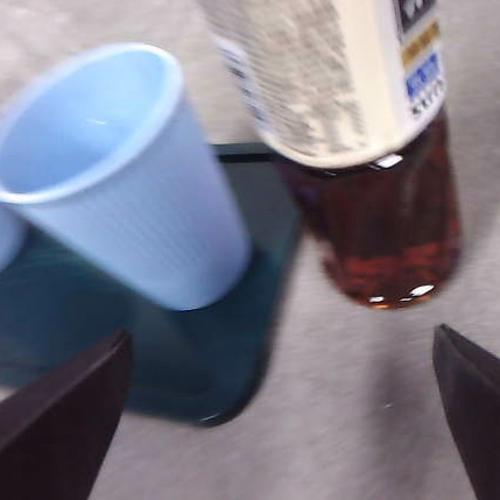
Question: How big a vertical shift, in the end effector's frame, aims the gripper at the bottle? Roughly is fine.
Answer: 7cm up

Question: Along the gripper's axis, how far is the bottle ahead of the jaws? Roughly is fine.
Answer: 2cm

